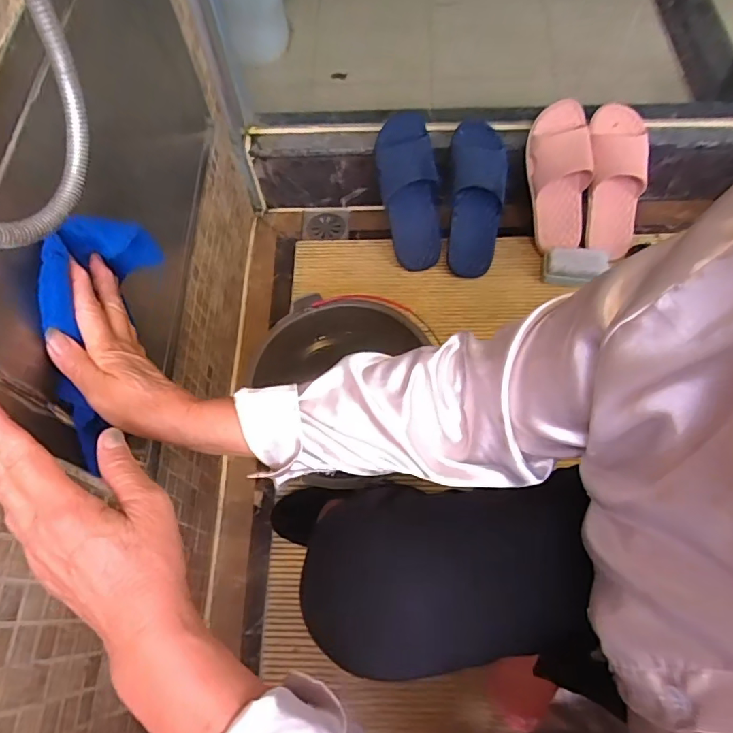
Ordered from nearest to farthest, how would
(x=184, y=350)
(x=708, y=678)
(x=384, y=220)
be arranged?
(x=708, y=678) < (x=184, y=350) < (x=384, y=220)

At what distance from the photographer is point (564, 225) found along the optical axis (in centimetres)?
103.6

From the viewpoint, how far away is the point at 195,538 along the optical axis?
2.420ft

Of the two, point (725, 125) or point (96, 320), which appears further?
point (725, 125)

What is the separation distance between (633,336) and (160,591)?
0.911ft

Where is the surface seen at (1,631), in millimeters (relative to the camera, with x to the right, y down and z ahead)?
(-252, 183, 346)

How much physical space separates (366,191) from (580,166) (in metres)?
0.433

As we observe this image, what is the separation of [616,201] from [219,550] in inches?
37.65

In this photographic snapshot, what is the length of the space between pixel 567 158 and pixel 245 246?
64.4 centimetres

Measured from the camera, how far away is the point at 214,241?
85.4 centimetres

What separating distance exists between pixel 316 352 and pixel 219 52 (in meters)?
0.545

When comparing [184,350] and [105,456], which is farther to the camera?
[184,350]

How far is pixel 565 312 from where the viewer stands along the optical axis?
320 mm

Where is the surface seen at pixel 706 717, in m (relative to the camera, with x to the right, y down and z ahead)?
(0.141, 0.145, 0.214)

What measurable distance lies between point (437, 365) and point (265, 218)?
875 mm

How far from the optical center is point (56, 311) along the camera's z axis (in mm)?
381

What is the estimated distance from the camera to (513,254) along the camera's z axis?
3.474 feet

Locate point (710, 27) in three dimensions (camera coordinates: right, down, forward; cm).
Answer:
(97.9, -96.6, 147.5)

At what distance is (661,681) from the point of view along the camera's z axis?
0.239 meters

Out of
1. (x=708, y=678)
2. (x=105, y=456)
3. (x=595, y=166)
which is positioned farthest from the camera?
(x=595, y=166)

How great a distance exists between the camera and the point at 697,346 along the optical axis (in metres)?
0.220

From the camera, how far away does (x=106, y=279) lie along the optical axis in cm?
43.9

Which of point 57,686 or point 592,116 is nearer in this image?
point 57,686
